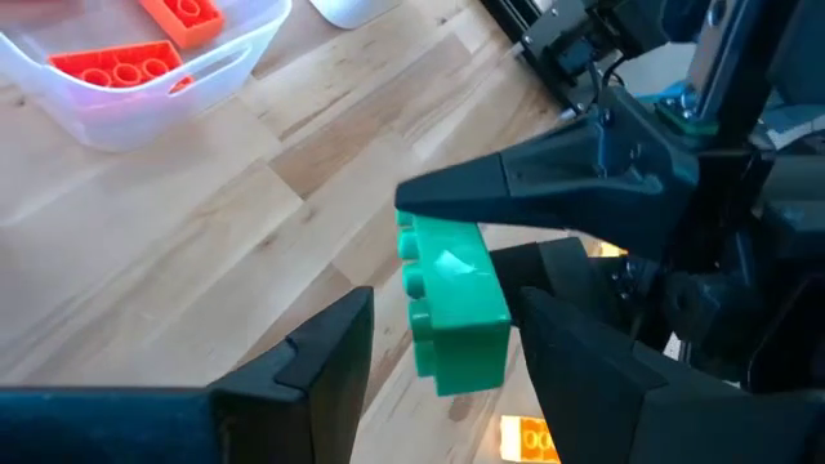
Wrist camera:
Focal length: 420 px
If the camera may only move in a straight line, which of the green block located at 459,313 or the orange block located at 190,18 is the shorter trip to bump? the green block
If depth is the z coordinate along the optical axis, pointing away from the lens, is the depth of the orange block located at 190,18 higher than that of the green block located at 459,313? yes
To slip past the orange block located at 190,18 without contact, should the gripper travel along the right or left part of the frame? right
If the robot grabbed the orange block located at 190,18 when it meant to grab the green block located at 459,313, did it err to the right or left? left
